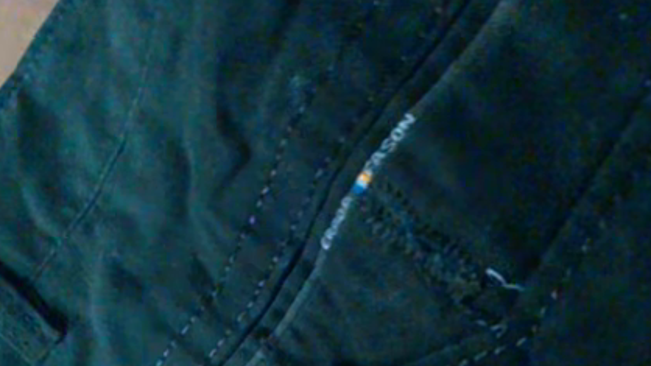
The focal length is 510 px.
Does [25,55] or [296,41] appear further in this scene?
[25,55]

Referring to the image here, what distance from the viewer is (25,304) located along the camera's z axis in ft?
0.54

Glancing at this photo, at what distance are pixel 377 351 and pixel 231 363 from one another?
40 millimetres

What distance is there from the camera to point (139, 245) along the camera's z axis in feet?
0.45

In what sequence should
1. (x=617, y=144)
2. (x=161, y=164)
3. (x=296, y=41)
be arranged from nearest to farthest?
(x=617, y=144) < (x=296, y=41) < (x=161, y=164)

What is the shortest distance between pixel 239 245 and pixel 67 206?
71mm

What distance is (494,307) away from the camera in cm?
8.8

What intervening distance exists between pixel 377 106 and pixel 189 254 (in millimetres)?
62

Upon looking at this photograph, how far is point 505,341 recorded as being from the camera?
87 mm

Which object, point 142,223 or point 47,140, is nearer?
point 142,223

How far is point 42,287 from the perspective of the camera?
0.531 feet

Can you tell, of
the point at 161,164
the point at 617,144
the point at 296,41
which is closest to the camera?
the point at 617,144

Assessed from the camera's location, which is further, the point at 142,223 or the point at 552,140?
the point at 142,223

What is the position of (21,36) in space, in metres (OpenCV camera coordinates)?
(-0.106, -0.051, 0.175)

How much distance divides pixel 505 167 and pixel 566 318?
0.03 metres

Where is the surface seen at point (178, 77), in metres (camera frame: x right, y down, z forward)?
(-0.037, -0.026, 0.128)

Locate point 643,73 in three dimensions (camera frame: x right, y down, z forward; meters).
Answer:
(0.048, -0.016, 0.079)

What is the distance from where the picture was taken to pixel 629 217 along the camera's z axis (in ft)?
0.26

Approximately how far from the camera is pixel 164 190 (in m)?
0.13

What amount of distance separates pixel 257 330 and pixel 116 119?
7.5cm

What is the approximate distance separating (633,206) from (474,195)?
2.4cm

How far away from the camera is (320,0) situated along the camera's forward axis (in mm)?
108

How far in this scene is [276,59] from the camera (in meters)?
0.11
